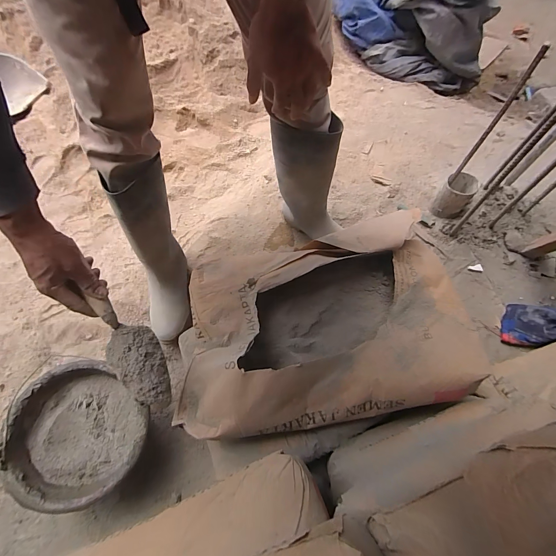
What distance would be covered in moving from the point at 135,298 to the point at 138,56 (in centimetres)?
57.4

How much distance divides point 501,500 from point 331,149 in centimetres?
61.3

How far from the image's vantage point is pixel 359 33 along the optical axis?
1.276m

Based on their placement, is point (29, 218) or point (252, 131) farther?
point (252, 131)

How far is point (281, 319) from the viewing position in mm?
658

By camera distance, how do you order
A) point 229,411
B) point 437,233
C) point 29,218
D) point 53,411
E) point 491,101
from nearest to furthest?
point 29,218, point 229,411, point 53,411, point 437,233, point 491,101

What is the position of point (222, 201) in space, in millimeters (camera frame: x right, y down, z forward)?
(-195, -268, 1034)

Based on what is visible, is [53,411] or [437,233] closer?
[53,411]

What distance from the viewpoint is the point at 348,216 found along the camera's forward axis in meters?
0.976

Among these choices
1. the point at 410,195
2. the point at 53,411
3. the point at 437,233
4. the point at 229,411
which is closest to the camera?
the point at 229,411

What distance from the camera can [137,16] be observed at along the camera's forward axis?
402mm

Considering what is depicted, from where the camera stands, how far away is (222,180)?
111.0cm

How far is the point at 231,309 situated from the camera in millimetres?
618

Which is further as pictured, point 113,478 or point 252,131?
point 252,131

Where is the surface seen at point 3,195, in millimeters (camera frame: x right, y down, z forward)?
(-327, -98, 355)

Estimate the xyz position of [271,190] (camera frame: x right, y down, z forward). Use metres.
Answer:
(-0.021, -0.293, 0.994)

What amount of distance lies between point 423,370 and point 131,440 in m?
0.573

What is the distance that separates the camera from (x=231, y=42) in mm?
1277

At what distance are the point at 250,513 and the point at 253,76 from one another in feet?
2.044

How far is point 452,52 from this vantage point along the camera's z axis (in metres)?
1.220

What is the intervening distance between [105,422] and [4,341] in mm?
433

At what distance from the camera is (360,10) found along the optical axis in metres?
1.239

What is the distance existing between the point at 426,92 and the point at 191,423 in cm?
154.9
